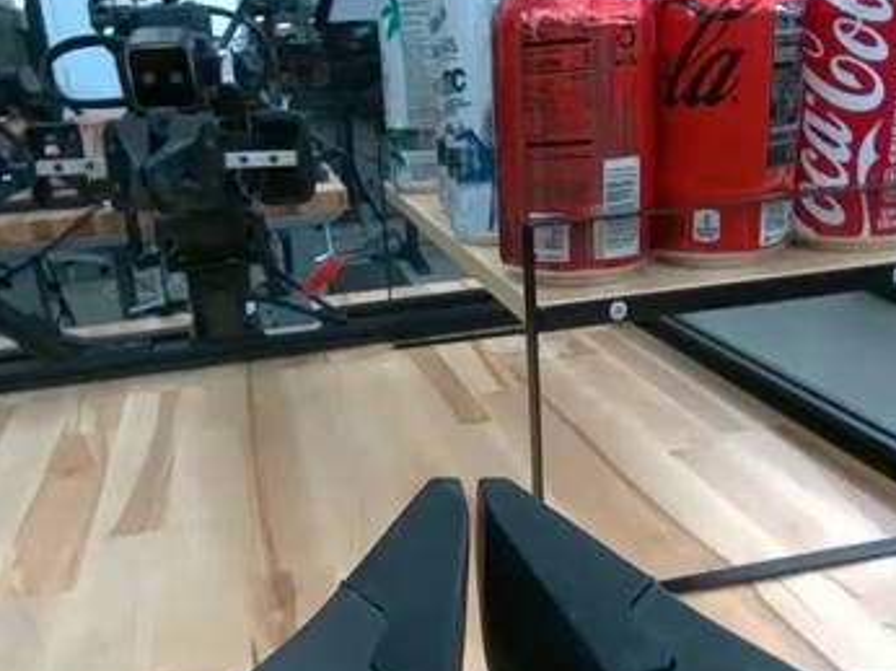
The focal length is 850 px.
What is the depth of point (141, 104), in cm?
56.2
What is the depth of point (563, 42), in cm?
33.4
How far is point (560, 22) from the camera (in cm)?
33.3
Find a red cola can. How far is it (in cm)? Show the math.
Position in the image: (573, 32)
Edges: (498, 123), (651, 123)
Size in the image = 651 - 498 = 153 px
Actual size ~ 6.4 cm
Depth = focal length * actual size / size in the image = 850 * 6.4 / 153 = 35.6 cm
